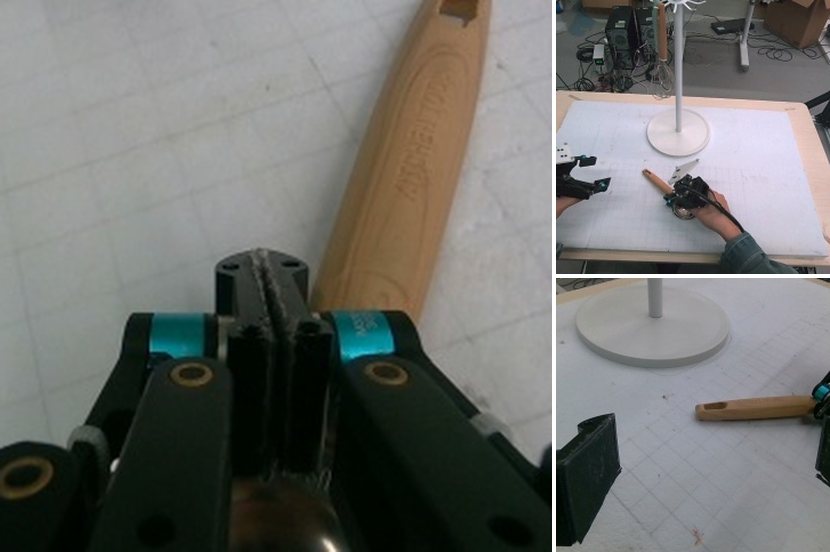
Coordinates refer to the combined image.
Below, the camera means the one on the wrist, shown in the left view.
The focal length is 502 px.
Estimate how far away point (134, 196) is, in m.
0.135
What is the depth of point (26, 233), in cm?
13.4
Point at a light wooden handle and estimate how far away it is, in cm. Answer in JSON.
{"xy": [408, 173], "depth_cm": 10.8}
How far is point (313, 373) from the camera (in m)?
0.073
